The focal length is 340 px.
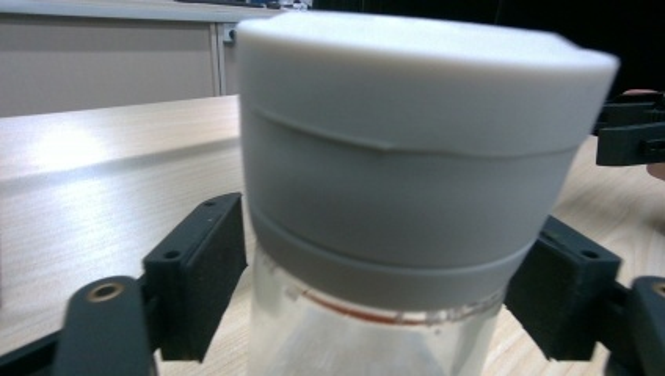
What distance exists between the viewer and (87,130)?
0.38 metres

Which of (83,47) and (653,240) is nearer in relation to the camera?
(653,240)

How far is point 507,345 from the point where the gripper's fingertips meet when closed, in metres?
0.12

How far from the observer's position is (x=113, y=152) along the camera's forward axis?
1.092 ft

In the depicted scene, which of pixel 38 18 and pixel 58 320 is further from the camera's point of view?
pixel 38 18

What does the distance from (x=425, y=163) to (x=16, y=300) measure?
0.22 meters

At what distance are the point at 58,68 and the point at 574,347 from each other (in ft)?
5.55

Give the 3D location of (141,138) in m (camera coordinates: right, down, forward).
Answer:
(-0.208, -0.054, 0.371)

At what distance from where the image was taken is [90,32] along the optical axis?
1.29 m

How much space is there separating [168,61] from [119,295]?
5.528 ft

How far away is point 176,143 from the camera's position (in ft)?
1.20

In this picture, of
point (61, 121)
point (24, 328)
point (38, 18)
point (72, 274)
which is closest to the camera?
point (24, 328)

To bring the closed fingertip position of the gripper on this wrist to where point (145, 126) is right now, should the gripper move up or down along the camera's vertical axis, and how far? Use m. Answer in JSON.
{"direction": "up", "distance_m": 0.082}

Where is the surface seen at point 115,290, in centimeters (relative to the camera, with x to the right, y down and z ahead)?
(-4.1, 1.9, 6.4)

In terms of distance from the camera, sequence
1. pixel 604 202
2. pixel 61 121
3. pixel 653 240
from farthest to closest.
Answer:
pixel 61 121, pixel 604 202, pixel 653 240

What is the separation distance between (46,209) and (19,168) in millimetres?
87

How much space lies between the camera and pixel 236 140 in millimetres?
389

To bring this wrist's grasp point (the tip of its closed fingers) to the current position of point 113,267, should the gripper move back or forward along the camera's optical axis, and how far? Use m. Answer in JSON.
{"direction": "forward", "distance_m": 0.082}

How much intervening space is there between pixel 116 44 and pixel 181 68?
0.841 ft

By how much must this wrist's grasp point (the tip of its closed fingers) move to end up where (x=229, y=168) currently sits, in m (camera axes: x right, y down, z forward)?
(-0.106, -0.026, 0.208)

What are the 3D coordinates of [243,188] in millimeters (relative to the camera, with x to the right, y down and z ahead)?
(-75, 0, 290)

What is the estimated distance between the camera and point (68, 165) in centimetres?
30.3

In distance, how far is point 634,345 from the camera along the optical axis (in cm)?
6.0

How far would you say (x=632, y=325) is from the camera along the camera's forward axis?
0.199 ft

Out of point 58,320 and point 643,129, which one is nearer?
point 58,320

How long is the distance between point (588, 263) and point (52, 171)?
37.0cm

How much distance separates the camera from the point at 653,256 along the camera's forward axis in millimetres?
251
